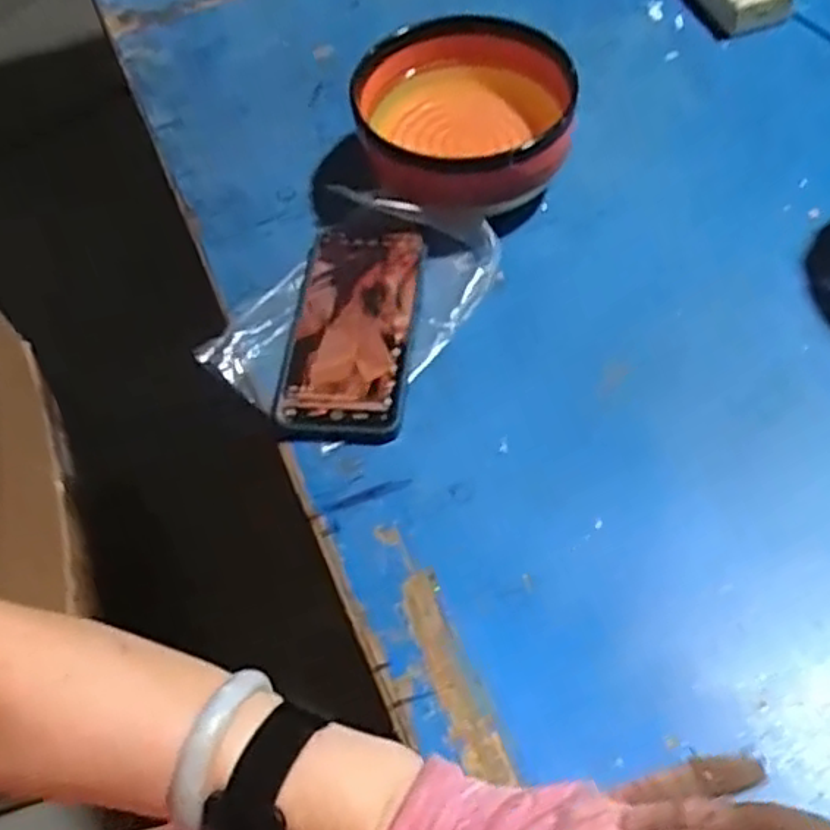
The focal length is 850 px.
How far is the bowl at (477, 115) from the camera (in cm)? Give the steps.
Endpoints: (349, 101), (578, 101)
Real span ≈ 15.8 cm
Span in the image = 578 - 349 = 229 px
Depth = focal length * real span / span in the image = 850 * 15.8 / 229 = 58.6 cm
